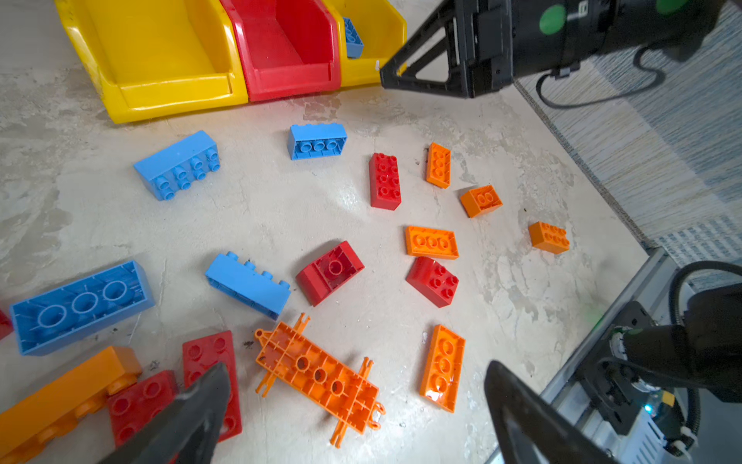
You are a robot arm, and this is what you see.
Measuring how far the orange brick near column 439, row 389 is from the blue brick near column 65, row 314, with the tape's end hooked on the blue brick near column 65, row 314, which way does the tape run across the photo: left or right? right
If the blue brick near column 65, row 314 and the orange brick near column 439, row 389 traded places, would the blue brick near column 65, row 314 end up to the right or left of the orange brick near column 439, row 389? right
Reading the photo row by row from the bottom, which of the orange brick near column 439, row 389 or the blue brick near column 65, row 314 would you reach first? the orange brick
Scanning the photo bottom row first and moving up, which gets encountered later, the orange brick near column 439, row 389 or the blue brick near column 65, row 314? the blue brick
